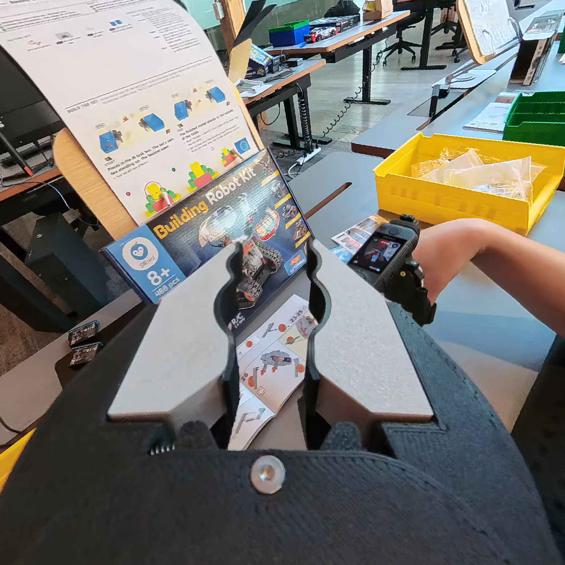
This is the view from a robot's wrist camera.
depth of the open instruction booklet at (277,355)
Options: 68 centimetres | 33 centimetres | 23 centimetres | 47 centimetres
47 centimetres
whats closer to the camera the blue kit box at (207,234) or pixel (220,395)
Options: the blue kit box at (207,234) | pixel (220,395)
pixel (220,395)
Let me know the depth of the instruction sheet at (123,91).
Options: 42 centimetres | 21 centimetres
42 centimetres
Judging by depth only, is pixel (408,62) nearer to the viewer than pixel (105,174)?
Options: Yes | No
No
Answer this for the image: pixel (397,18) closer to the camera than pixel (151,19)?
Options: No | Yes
No
